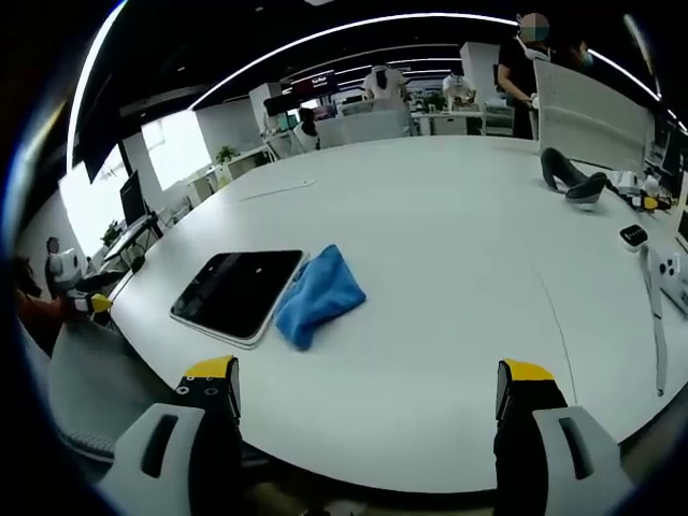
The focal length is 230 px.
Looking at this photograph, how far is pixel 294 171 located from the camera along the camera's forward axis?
84.6 centimetres

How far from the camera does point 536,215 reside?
29.2 cm

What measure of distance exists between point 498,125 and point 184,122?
19.860 ft

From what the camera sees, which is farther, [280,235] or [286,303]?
[280,235]

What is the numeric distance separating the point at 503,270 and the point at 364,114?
3.849 feet

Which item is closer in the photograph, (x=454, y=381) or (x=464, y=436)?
(x=464, y=436)

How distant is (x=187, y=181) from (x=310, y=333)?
214.25 inches

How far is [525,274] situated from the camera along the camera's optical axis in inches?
8.29

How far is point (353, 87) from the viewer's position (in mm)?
4656

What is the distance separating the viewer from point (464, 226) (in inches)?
12.18

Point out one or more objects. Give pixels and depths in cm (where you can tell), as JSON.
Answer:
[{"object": "cloth", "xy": [317, 296], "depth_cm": 22.7}, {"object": "mirror", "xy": [237, 292]}]

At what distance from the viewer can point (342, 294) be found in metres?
0.235

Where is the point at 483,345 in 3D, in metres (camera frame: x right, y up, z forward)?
(0.112, -0.073, 0.166)

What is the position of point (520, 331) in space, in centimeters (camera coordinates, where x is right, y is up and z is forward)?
(15.5, -6.5, 16.2)

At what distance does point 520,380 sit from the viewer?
69mm

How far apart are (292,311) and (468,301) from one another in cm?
17.7

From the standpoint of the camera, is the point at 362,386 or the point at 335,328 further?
the point at 335,328

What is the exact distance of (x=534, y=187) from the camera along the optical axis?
373 millimetres
